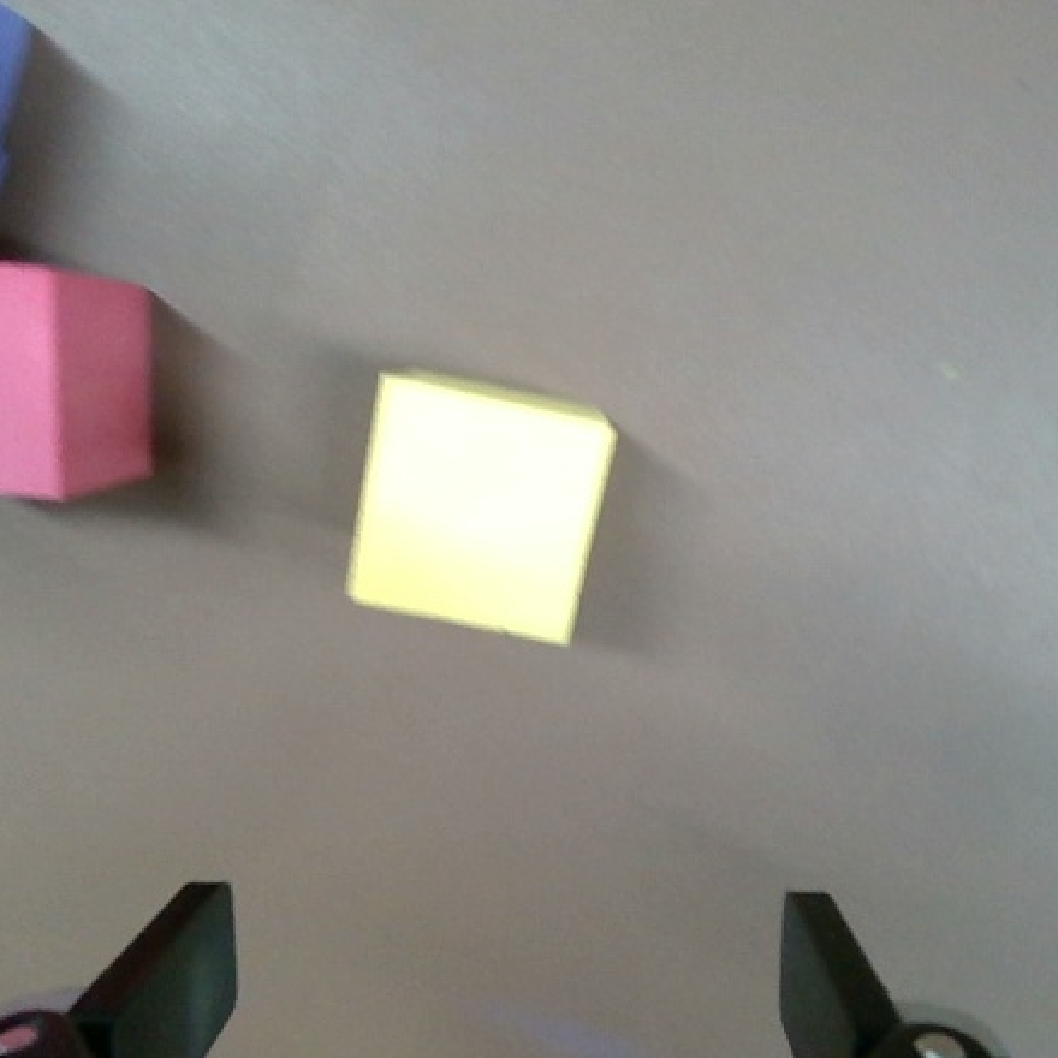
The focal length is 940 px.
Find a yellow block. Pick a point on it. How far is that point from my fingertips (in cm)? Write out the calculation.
Where the fingertips would meet: pixel (509, 939), depth ≈ 16.4 cm
Yellow block: pixel (482, 506), depth ≈ 24.5 cm
Ahead = object depth - fingertip depth = 24.5 - 16.4 = 8.1 cm
Right of the fingertips ≈ -1.2 cm
Down from the fingertips ≈ -8.4 cm
Straight-line distance = sqrt(ahead^2 + right^2 + down^2) = sqrt(8.1^2 + (-1.2)^2 + (-8.4)^2) = 11.7 cm
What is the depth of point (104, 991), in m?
0.117
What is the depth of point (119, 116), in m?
0.278
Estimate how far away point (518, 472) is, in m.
0.242
